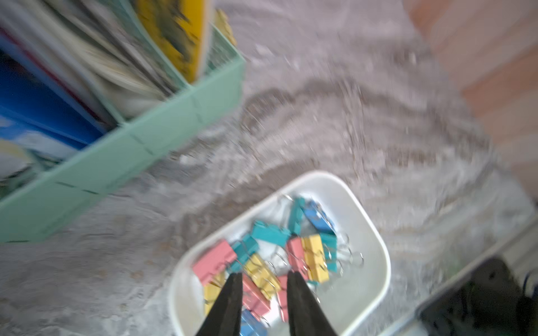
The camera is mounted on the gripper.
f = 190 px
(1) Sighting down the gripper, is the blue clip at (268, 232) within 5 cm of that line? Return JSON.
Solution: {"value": false}
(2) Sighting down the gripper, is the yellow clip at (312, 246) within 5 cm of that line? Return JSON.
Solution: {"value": false}
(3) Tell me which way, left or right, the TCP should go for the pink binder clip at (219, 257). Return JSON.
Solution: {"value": "left"}
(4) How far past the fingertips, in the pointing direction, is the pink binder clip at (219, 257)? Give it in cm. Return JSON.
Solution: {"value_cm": 10.5}
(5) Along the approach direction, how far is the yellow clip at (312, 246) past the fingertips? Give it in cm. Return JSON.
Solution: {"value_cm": 11.2}
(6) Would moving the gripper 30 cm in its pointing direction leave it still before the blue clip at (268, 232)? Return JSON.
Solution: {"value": false}
